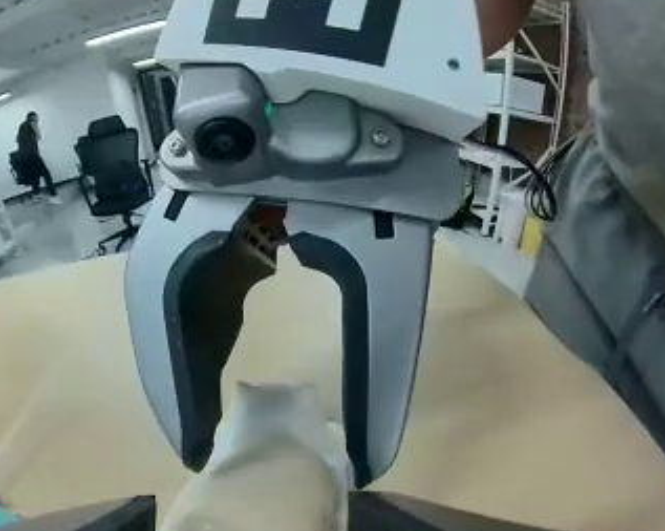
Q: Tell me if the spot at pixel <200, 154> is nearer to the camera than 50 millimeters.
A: no
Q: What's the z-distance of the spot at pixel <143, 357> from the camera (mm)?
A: 113 millimeters
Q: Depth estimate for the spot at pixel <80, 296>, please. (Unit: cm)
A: 37.3 centimeters
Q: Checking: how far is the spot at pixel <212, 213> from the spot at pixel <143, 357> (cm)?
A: 6.8 centimeters
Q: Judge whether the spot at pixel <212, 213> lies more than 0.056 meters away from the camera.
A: yes
